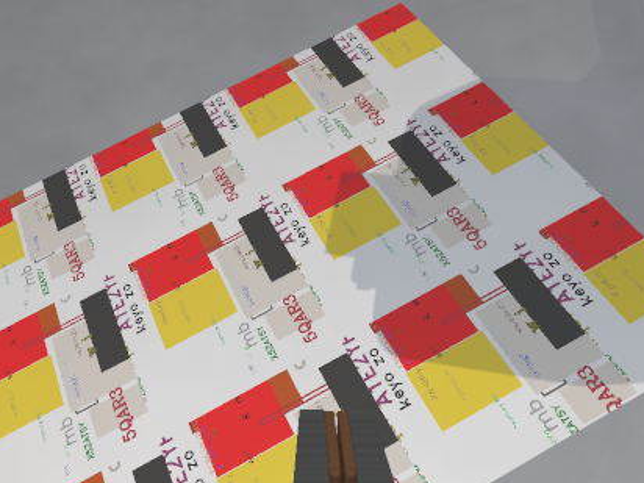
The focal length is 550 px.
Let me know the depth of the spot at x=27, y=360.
219 mm
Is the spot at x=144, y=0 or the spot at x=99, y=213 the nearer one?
The spot at x=99, y=213
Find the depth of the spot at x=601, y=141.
237 mm
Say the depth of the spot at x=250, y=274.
226 mm
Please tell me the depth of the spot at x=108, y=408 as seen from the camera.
206 mm
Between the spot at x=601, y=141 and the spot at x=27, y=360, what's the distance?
253 mm
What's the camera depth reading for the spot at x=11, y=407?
210 mm
